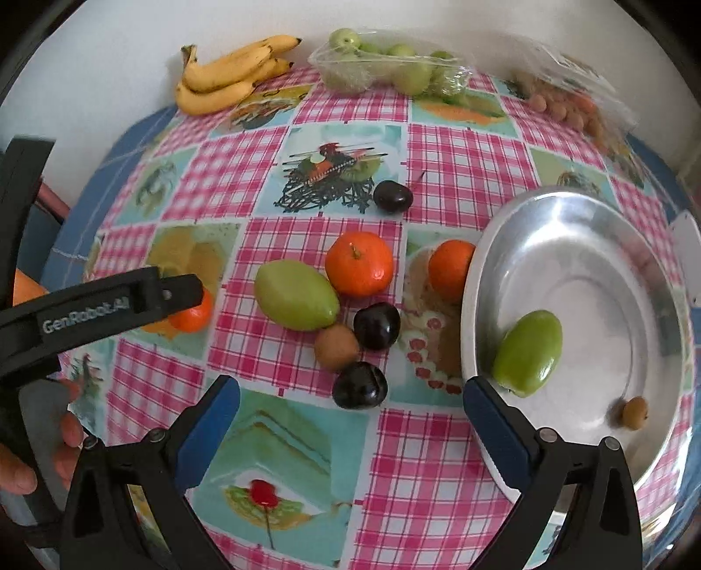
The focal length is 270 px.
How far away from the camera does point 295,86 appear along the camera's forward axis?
29.0 centimetres

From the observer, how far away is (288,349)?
0.552 feet

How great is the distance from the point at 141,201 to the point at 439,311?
36.6cm

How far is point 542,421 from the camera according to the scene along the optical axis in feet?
0.418

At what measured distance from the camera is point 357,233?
0.503ft

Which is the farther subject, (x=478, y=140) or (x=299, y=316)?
(x=478, y=140)

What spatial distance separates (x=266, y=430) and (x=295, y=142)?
256 mm

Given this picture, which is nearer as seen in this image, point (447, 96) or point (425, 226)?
point (425, 226)

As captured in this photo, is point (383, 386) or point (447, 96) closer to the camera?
point (383, 386)

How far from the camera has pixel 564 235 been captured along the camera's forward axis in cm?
15.8

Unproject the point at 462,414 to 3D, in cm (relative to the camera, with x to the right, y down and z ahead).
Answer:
(6.7, 6.7, 14.0)

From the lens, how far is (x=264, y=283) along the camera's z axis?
0.148 m

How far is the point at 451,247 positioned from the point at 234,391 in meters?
0.133

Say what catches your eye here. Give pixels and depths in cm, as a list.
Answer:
- brown fruit [336,347]: 14.3 cm
- metal plate [570,246]: 15.8 cm
- dark plum [359,386]: 13.2 cm
- green fruit [528,353]: 11.6 cm
- lone plum [392,196]: 17.4 cm

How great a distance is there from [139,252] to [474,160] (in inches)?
13.74

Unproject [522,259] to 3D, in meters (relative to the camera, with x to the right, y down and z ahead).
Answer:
(0.123, -0.029, 0.160)

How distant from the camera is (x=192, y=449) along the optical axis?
0.064 meters

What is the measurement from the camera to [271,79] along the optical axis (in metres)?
0.316
